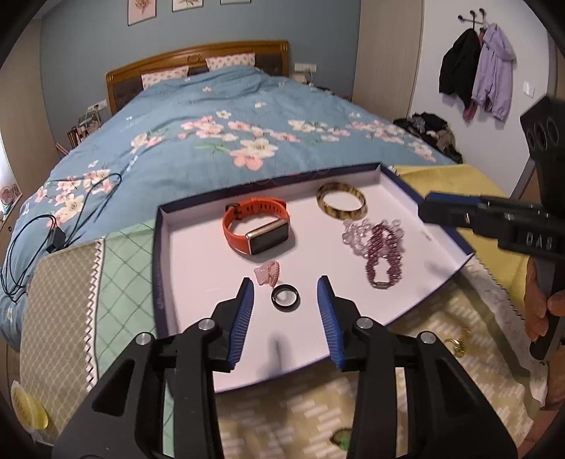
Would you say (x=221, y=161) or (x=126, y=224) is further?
(x=221, y=161)

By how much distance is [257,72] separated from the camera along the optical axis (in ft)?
4.84

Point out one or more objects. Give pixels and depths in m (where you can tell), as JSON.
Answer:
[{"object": "black cable", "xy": [53, 226]}, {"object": "black ring", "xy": [285, 300]}, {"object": "white tray", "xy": [197, 282], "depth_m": 0.177}]

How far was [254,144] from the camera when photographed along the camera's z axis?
51.7 cm

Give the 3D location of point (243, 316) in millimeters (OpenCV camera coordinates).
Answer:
(-19, 41, 92)

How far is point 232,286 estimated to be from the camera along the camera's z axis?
0.582ft

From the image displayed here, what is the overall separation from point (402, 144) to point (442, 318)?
71.6 cm

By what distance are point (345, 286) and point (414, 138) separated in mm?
859

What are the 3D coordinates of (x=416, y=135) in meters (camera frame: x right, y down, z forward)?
(0.994, -0.695, 1.324)

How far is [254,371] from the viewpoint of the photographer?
12.8 centimetres

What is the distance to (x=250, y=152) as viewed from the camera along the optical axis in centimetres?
48.4

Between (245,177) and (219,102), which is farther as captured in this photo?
(219,102)

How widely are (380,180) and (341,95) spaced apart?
2.54 metres

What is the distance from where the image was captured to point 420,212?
0.452 feet

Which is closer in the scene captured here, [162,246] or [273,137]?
[162,246]

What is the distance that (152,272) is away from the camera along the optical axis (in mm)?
147

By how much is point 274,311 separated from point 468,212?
164 millimetres

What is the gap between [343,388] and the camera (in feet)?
0.39
